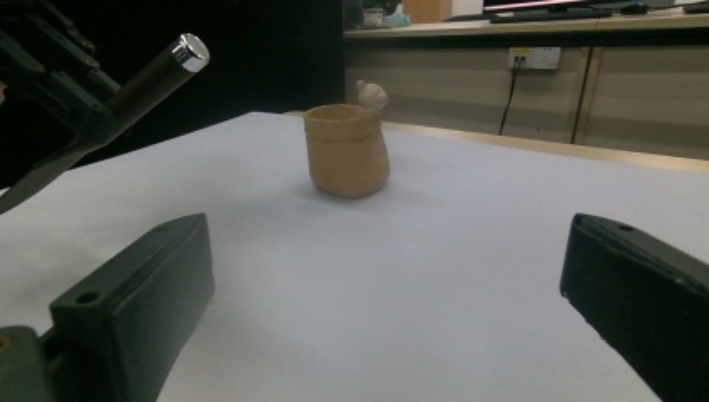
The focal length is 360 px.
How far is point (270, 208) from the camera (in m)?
0.357
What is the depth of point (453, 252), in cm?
27.1
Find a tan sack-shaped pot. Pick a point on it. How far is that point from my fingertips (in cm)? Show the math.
Where the fingertips would meet: pixel (382, 221), depth ≈ 11.2 cm
Tan sack-shaped pot: pixel (348, 158), depth ≈ 34.1 cm
Forward = object depth - fingertip depth = 34.1 - 11.2 = 22.9 cm
Right of the fingertips ≈ -1.4 cm
Down from the fingertips ≈ -4.6 cm
Total distance = √(forward² + right² + down²) = √(22.9² + (-1.4)² + (-4.6)²) = 23.4 cm
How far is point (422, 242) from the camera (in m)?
0.286
